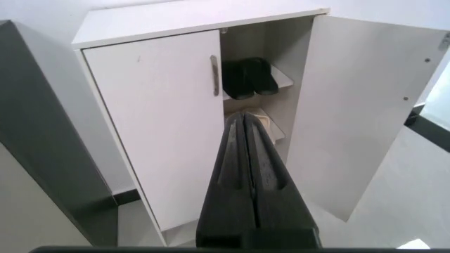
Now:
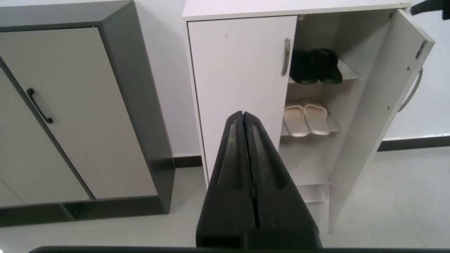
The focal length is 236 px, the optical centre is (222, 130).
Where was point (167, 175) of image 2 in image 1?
[109, 216]
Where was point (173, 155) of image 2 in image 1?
[112, 193]
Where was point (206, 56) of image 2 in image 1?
[118, 87]
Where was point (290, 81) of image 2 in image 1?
[224, 97]
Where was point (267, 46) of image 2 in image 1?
[191, 66]
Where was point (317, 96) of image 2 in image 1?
[257, 103]
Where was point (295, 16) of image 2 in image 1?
[217, 30]
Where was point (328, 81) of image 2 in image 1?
[265, 93]
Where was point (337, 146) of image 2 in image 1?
[285, 153]
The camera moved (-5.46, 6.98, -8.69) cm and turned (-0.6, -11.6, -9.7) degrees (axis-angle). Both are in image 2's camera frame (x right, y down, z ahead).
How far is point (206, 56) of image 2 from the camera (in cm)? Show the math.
Match in image 1: (118, 87)
Lens distortion: small
Without the rotation = (118, 87) rotated by (0.6, 11.6, 9.7) degrees = (179, 75)
Parallax in x = 179 - 206 = -27 px
Pixels from centre = 179 - 222 = -43 px
Depth = (focal length * move right - pixels from centre * move ahead) / parallax = (236 * (-5.46) - (-43) * (-8.69)) / (-27) = (-1288.56 - 373.67) / (-27) = -1662.23 / (-27) = 61.6 cm
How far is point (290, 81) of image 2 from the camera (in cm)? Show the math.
Match in image 1: (224, 97)
Lens distortion: small
Without the rotation = (224, 97) rotated by (0.6, 11.6, 9.7) degrees = (278, 99)
Parallax in y = 99 - 81 = 18 px
Pixels from centre = 99 - 130 = -31 px
Depth = (focal length * move down - pixels from centre * move ahead) / parallax = (236 * 6.98 - (-31) * (-8.69)) / 18 = (1647.28 - 269.39) / 18 = 1377.89 / 18 = 76.5 cm
